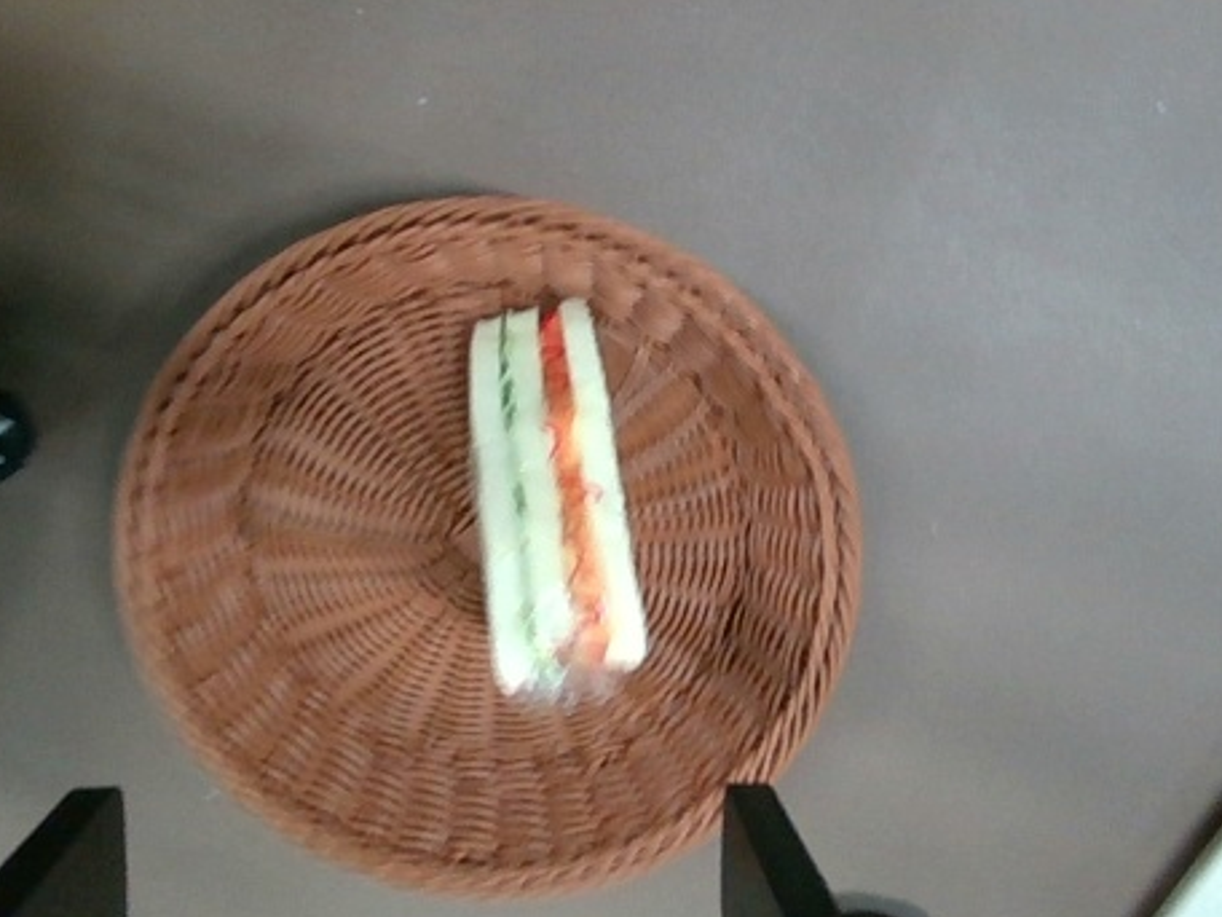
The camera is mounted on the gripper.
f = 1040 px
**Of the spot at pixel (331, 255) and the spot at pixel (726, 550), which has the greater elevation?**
the spot at pixel (331, 255)

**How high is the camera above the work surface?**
434 mm

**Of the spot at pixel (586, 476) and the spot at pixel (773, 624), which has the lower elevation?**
the spot at pixel (773, 624)

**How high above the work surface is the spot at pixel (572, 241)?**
48 mm

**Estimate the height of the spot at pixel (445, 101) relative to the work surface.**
0 mm

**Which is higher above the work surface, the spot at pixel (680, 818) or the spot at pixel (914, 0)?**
the spot at pixel (680, 818)

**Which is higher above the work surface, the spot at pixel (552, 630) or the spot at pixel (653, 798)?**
the spot at pixel (552, 630)

